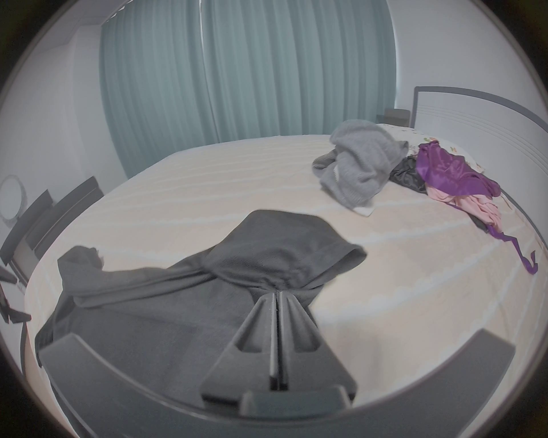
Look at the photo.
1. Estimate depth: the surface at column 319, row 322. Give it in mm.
About 102 mm.
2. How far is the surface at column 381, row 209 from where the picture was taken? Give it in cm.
About 20.9 cm.
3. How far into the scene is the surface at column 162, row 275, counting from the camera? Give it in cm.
About 12.7 cm.
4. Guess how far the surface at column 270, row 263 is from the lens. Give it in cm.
About 11.6 cm.
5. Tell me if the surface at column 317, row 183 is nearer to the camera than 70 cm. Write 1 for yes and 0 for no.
1
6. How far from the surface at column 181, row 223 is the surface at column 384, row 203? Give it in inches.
About 13.9 in.
